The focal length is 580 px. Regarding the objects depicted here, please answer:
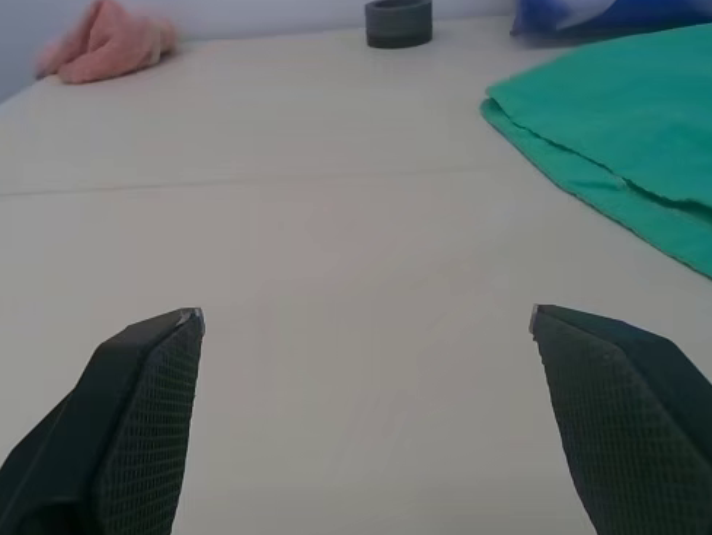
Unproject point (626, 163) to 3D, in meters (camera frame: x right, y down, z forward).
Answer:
(0.130, -0.050, 0.282)

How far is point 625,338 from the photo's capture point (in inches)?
3.08

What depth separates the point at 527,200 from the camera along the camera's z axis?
28.2cm

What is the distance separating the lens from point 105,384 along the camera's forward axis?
68 mm

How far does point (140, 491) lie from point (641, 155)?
28.2cm

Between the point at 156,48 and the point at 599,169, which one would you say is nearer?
the point at 599,169

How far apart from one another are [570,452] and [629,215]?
0.196 metres

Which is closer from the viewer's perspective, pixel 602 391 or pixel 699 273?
pixel 602 391

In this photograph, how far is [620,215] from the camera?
0.259m

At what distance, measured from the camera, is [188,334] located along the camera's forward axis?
93 millimetres

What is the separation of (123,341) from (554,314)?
68 mm

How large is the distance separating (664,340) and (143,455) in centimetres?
6.9

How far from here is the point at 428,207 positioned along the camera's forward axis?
0.282 m

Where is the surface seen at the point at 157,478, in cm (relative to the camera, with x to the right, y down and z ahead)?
(-2.6, 2.8, 7.3)

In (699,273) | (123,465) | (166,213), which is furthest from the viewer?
(166,213)

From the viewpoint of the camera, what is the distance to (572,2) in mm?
465

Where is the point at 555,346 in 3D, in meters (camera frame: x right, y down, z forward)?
(0.032, 0.013, 0.094)

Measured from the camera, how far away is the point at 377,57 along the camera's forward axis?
1.725 feet

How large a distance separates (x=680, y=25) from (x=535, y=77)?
0.611 ft

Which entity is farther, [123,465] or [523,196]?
[523,196]

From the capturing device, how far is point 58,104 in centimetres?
50.8

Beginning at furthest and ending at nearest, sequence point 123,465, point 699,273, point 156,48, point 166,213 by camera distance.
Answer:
1. point 156,48
2. point 166,213
3. point 699,273
4. point 123,465

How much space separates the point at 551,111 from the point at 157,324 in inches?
12.47
